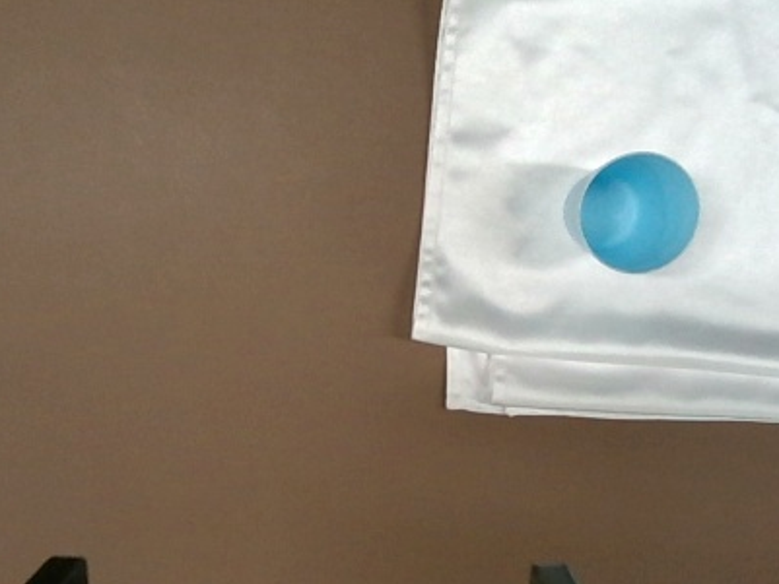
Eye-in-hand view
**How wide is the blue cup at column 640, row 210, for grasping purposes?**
72 millimeters

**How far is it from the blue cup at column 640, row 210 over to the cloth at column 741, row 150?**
138 millimeters

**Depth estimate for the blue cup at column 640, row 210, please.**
466 millimeters

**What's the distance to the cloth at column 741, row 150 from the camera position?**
541 millimeters

